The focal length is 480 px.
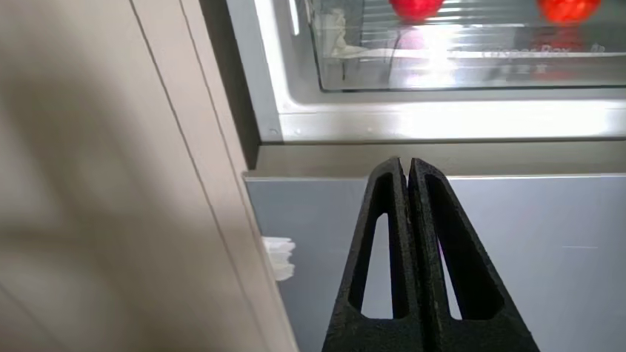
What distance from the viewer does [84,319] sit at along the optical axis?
3.188 ft

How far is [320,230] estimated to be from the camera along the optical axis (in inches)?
23.05

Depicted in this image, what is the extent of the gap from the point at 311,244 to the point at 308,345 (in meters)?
0.249

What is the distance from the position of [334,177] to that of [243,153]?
0.511 feet

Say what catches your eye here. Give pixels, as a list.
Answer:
- clear fridge drawer (520, 69)

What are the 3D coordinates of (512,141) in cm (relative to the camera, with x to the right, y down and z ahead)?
(23.5, -4.0, 54.2)

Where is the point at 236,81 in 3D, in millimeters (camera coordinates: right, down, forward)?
(-90, -114, 595)

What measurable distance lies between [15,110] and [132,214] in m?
0.200

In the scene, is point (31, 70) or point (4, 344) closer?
point (31, 70)

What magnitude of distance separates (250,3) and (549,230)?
1.365ft

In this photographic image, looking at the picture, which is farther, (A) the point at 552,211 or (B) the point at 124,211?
(B) the point at 124,211

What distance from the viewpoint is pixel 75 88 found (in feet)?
1.972

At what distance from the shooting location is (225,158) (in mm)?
643

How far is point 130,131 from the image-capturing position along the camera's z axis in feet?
2.080

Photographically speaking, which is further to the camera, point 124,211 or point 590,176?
point 124,211

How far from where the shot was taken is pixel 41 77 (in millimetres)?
596

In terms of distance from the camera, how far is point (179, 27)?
1.744 ft

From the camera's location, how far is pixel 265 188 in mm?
555
